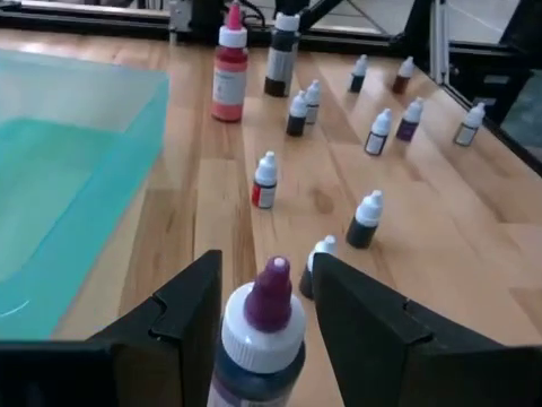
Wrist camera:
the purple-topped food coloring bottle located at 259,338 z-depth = 4 inches
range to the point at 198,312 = 3 inches
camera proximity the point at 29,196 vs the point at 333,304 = The point at 333,304
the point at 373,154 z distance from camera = 16 inches
